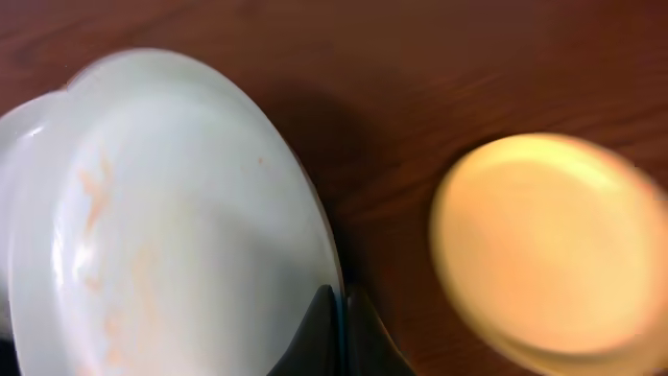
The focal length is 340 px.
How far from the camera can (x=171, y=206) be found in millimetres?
151

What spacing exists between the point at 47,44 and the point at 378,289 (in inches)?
16.32

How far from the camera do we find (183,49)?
1.149ft

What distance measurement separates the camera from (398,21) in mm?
367

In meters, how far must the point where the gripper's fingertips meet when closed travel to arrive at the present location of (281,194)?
0.049

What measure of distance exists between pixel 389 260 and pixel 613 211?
195mm

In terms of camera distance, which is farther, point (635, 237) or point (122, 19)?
point (122, 19)

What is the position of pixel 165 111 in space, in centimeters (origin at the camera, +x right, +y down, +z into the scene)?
(-7.0, -3.2, 14.3)

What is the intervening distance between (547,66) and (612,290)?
22.1 cm

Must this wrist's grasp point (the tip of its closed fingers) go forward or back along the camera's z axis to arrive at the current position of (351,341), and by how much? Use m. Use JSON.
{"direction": "back", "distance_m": 0.030}

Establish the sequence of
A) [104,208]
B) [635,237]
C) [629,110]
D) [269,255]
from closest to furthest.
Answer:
[269,255], [104,208], [635,237], [629,110]

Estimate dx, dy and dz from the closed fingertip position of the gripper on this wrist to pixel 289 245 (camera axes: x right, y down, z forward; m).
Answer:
(-0.016, -0.012, 0.035)

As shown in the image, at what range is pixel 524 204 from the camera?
285 millimetres

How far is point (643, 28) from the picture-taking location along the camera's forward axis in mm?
365

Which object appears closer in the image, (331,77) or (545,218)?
(545,218)

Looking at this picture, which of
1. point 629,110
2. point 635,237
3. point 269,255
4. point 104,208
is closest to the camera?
point 269,255

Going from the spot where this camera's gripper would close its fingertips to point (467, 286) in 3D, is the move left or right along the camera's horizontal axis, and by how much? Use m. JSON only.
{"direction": "right", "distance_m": 0.105}

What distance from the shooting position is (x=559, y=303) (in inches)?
10.01

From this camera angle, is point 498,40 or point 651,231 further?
point 498,40

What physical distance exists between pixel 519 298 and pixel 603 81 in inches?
9.62

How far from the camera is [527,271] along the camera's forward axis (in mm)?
263

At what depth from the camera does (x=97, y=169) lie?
165 mm

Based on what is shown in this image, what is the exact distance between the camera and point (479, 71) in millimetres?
341

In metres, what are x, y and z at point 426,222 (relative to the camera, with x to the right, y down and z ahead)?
(0.079, 0.030, 0.279)

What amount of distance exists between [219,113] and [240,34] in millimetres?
269

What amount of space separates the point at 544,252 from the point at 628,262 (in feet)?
0.215

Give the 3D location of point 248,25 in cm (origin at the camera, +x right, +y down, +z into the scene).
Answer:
(-8.8, -17.4, 36.4)
